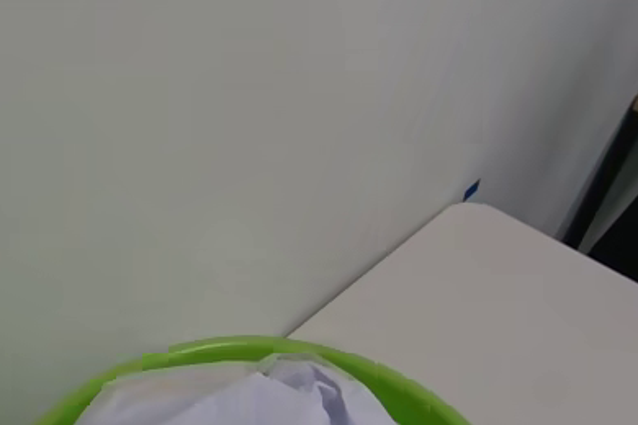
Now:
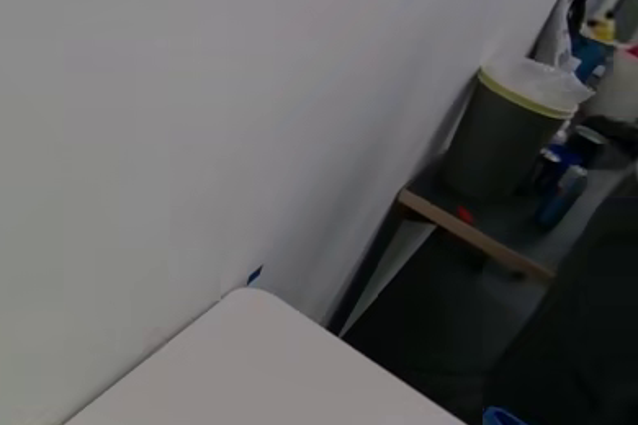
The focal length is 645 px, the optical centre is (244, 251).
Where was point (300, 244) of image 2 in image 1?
[521, 156]
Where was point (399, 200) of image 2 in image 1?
[635, 110]
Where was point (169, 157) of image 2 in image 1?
[378, 36]
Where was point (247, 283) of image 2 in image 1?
[465, 198]
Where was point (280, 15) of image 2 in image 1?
out of view
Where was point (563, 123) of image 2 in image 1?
out of view
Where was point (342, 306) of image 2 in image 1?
[568, 237]
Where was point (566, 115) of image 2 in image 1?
out of view
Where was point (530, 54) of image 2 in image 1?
out of view
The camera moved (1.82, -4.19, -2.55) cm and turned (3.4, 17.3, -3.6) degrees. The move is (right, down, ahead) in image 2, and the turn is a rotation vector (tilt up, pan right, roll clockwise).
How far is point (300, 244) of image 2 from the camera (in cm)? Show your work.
Match in image 1: (521, 156)
Lens distortion: small
Without the rotation = (521, 156) rotated by (-3.4, -17.3, 3.6) degrees = (314, 211)
Shift in y = 211 - 244 = -33 px
Pixels from centre = 211 - 251 = -40 px
Depth = (focal length * move down - pixels from centre * move ahead) / shift = (645 * (-4.19) - (-40) * (-2.55)) / (-33) = (-2702.55 - 102) / (-33) = -2804.55 / (-33) = 85.0 cm
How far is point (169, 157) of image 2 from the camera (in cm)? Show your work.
Match in image 1: (378, 36)
Lens distortion: small
Without the rotation = (378, 36) rotated by (-3.4, -17.3, 3.6) degrees = (192, 84)
Shift in y = 84 - 157 = -73 px
Pixels from centre = 84 - 251 = -167 px
Depth = (focal length * move down - pixels from centre * move ahead) / shift = (645 * (-4.19) - (-167) * (-2.55)) / (-73) = (-2702.55 - 425.85) / (-73) = -3128.4 / (-73) = 42.9 cm
